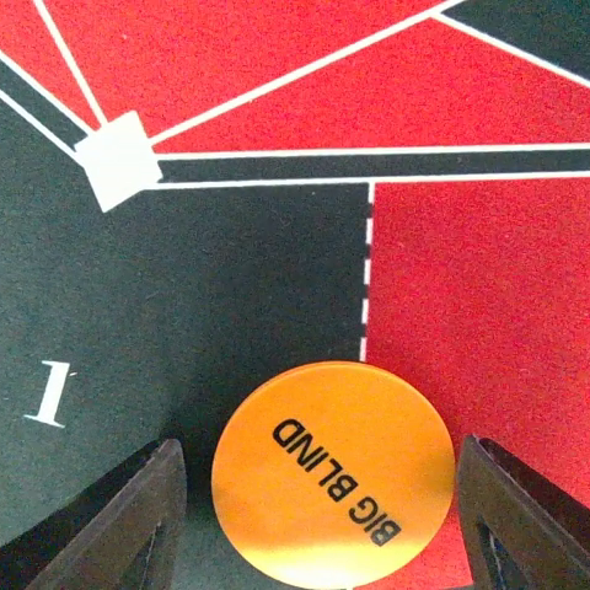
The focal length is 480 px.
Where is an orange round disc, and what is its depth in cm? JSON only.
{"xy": [333, 470], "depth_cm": 9.3}
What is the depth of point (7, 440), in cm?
9.2
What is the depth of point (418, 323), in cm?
9.3
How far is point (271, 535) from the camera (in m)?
0.094
